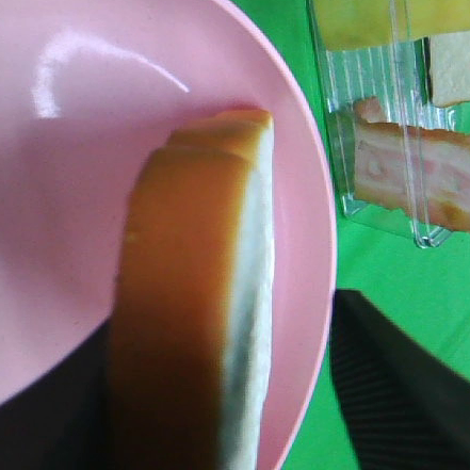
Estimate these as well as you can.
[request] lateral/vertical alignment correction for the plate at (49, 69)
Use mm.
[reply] Left by 53 millimetres and up by 52 millimetres.
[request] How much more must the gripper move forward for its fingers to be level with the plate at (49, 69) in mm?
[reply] 50 millimetres.
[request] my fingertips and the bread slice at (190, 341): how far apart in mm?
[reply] 52 millimetres.
